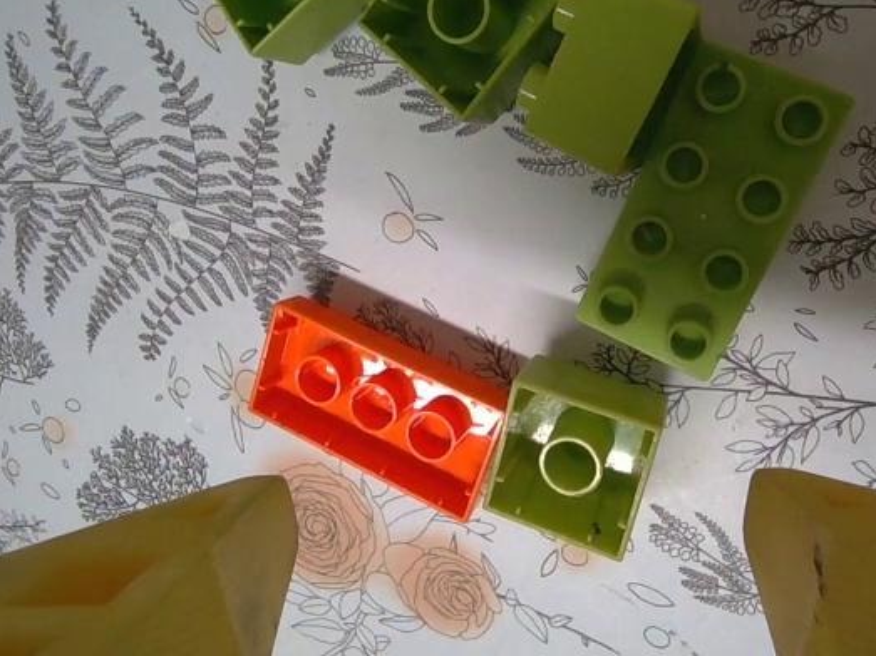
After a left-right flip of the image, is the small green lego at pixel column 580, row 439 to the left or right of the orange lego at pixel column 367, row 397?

left

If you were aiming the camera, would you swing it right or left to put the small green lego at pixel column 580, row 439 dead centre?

right

